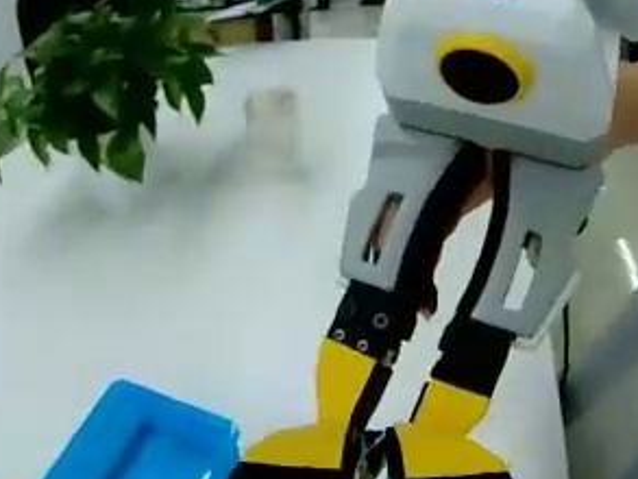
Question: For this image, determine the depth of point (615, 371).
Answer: 302mm

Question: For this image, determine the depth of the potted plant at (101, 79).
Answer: 507mm

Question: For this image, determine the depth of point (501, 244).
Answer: 140mm

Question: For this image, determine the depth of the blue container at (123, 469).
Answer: 326mm

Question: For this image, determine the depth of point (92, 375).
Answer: 417mm

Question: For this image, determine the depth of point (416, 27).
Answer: 109mm

